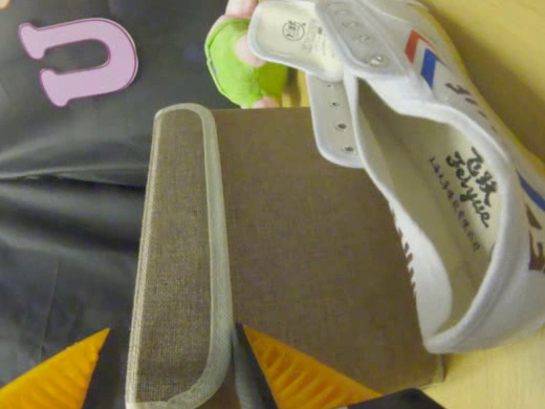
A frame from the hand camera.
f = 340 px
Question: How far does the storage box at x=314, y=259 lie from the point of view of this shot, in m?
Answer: 0.184 meters

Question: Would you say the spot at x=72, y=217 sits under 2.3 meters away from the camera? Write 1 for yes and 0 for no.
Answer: 1

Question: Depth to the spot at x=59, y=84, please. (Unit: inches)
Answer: 31.1 inches

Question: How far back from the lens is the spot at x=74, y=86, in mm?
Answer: 807 millimeters

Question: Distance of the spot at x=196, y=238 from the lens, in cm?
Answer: 17.3 centimeters

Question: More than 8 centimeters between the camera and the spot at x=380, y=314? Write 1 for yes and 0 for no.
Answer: 1

